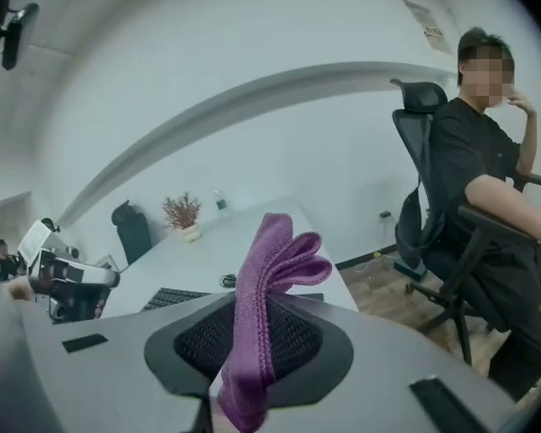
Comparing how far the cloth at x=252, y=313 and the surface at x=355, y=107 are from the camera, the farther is the surface at x=355, y=107.
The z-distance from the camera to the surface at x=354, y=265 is 122.2 cm.
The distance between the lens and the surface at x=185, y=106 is 72.9 cm.
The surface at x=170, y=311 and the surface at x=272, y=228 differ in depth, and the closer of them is the surface at x=170, y=311.
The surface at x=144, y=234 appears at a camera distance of 100.3 cm.
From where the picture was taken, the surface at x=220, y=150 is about 95.8 cm away.
